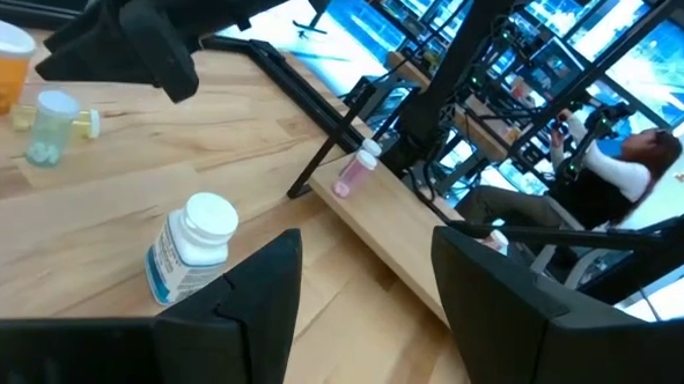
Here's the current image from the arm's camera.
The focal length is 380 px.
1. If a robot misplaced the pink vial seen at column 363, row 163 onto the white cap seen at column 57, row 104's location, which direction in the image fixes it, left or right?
right
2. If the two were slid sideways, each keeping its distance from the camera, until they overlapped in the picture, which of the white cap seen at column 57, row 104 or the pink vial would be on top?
the white cap
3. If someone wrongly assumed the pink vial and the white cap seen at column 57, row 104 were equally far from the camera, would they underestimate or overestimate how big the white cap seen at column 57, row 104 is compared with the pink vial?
overestimate
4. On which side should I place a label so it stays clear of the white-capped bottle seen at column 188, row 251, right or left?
right
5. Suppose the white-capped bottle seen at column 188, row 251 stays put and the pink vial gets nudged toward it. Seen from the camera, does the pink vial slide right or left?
left
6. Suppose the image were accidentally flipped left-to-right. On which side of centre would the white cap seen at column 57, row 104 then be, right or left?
right
